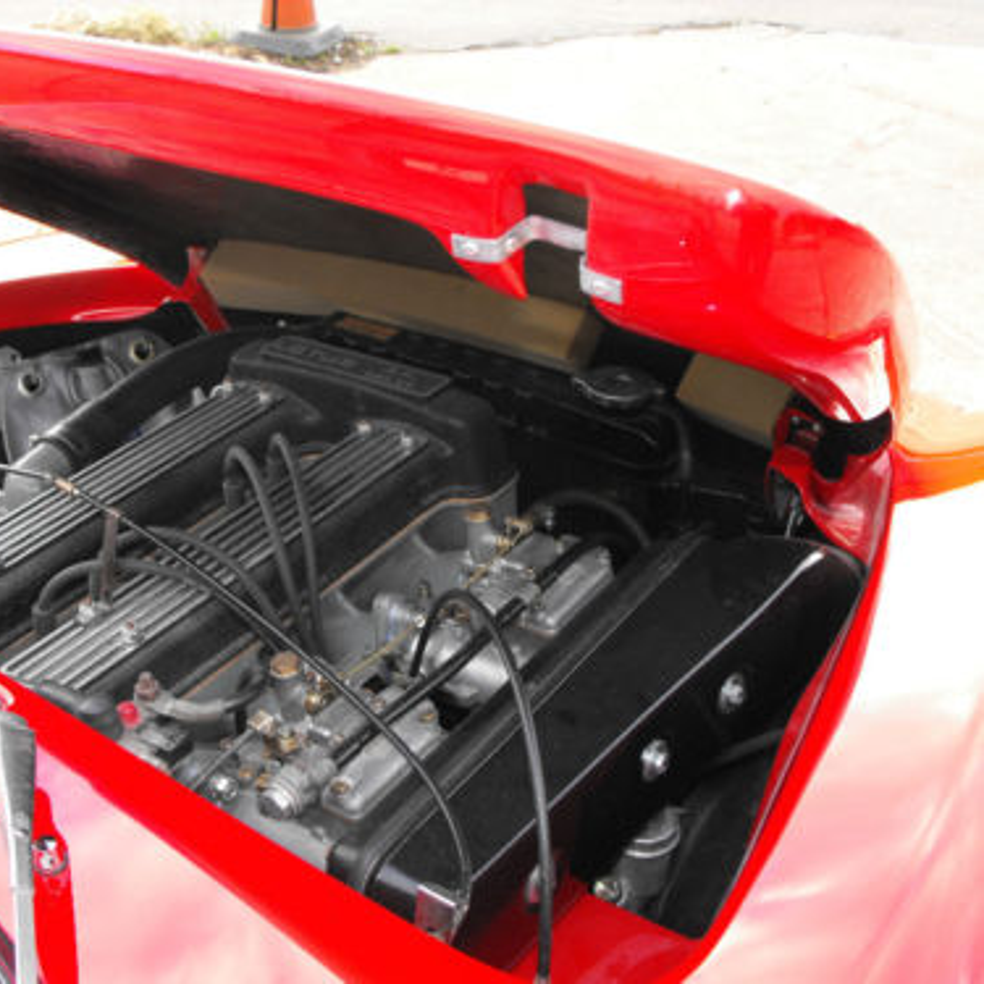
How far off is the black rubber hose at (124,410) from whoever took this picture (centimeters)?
around 204.1 cm

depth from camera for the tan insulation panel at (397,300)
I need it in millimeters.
around 2039 mm

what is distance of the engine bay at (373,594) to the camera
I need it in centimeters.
around 184.2 cm

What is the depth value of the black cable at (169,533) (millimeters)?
around 1763 mm

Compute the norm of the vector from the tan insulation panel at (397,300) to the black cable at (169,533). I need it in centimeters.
around 44.1 cm

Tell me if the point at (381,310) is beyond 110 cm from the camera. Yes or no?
yes

